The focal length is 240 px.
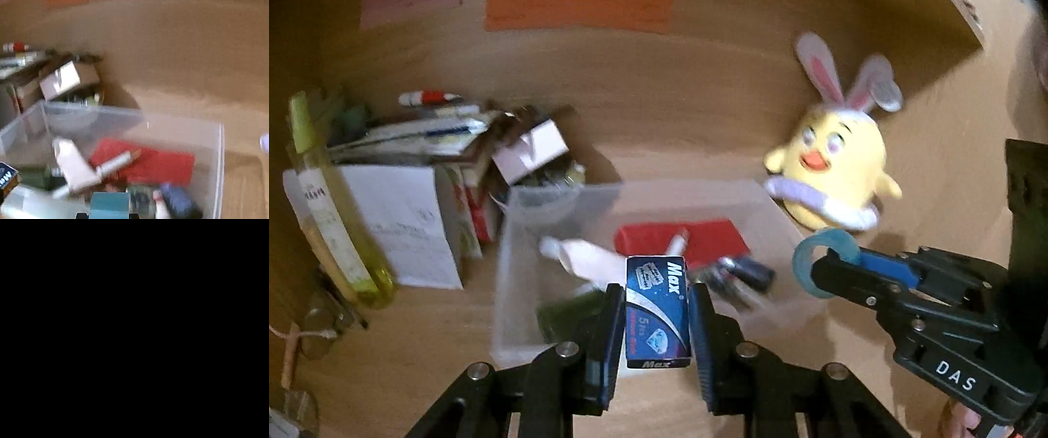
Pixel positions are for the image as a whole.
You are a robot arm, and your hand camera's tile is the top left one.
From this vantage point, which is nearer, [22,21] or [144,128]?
[144,128]

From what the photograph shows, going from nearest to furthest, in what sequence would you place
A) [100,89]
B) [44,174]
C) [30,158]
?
1. [44,174]
2. [30,158]
3. [100,89]

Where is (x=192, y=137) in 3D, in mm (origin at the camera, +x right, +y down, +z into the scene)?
(70, 32, 285)

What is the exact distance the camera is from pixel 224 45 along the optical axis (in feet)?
1.091

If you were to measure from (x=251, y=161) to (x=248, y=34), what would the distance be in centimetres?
18.4

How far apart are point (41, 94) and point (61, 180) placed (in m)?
0.189

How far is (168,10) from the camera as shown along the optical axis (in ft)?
1.106

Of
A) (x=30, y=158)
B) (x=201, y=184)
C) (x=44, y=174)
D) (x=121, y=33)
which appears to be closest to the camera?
(x=44, y=174)

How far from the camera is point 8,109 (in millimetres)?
353

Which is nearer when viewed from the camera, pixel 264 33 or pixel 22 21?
pixel 264 33

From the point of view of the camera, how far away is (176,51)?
36.1 cm

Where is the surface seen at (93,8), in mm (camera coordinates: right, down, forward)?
(-61, -168, 369)

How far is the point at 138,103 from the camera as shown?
0.419m

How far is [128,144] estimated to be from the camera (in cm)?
30.9

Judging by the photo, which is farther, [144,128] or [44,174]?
[144,128]

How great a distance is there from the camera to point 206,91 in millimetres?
373

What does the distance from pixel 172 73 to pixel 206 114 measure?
8.7 centimetres

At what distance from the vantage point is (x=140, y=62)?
38.8 cm

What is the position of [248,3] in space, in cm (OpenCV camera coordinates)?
(16.3, -15.8, 29.3)

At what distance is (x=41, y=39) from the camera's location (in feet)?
1.377

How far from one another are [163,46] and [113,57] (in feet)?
0.285

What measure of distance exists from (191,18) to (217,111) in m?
0.152

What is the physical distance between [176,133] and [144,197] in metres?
0.089
